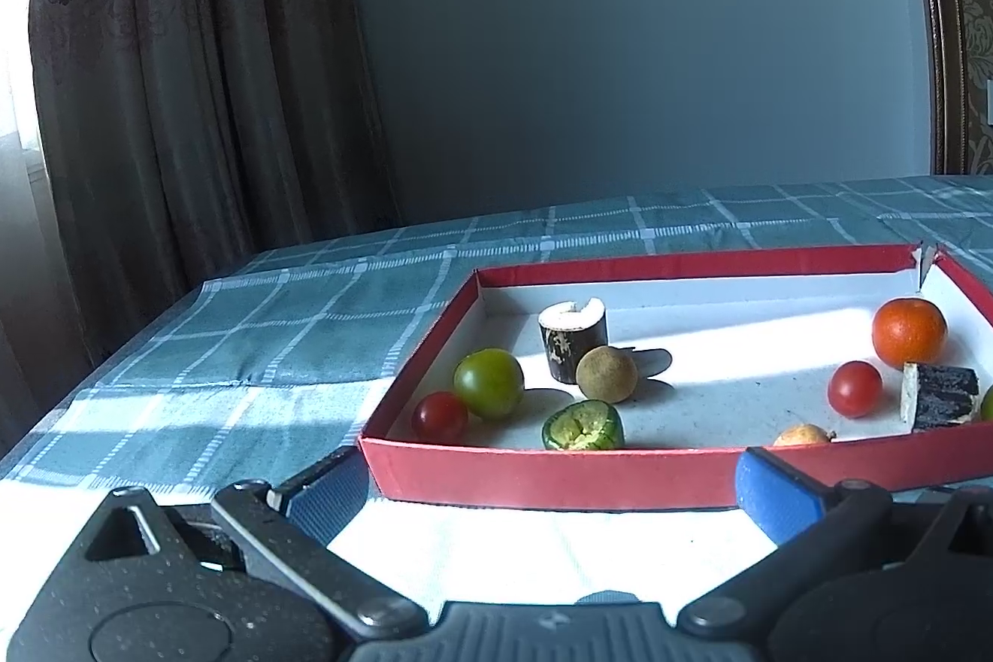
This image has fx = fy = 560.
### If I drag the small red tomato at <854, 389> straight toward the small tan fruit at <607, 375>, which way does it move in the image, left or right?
left

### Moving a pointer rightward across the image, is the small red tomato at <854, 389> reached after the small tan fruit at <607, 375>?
yes

